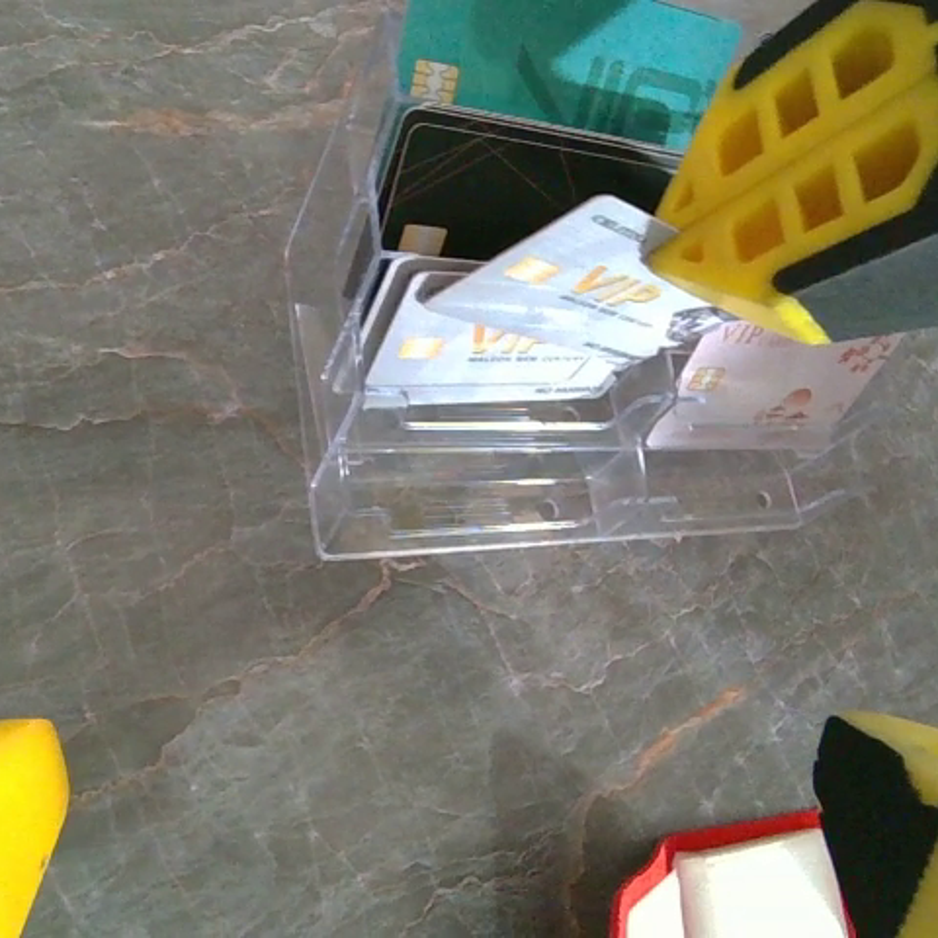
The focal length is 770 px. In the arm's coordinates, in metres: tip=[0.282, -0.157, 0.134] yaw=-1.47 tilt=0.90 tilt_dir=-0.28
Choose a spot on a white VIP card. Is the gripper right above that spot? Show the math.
White VIP card: pixel (757, 389)
Going straight down, the gripper lands at: (239, 760)
Gap right in the image ≈ 0.147 m
Gap up in the image ≈ 0.111 m
Image right, in the arm's axes = (cos(yaw), sin(yaw)) = (cos(-1.47), sin(-1.47)) = (0.101, -0.995)
Image up, in the arm's axes = (-sin(yaw), cos(yaw)) = (0.995, 0.101)
Move = gap right * image right + gap up * image up = 0.147 * (0.101, -0.995) + 0.111 * (0.995, 0.101) = (0.125, -0.135) m
Goal = tip + move = (0.282, -0.157) + (0.125, -0.135) = (0.407, -0.292) m
Length of the move = sqrt(0.125^2 + (-0.135)^2) = 0.184 m
Lined up (within 0.02 m)? 0.184 >= 0.02, so no
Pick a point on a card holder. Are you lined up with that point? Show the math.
Card holder: pixel (518, 473)
Going straight down, the gripper lands at: (239, 760)
Gap right in the image ≈ 0.086 m
Gap up in the image ≈ 0.091 m
Image right, in the arm's axes = (cos(yaw), sin(yaw)) = (cos(-1.47), sin(-1.47)) = (0.101, -0.995)
Image up, in the arm's axes = (-sin(yaw), cos(yaw)) = (0.995, 0.101)
Move = gap right * image right + gap up * image up = 0.086 * (0.101, -0.995) + 0.091 * (0.995, 0.101) = (0.099, -0.076) m
Goal = tip + move = (0.282, -0.157) + (0.099, -0.076) = (0.381, -0.233) m
Length of the move = sqrt(0.099^2 + (-0.076)^2) = 0.125 m
Lined up (within 0.02 m)? 0.125 >= 0.02, so no
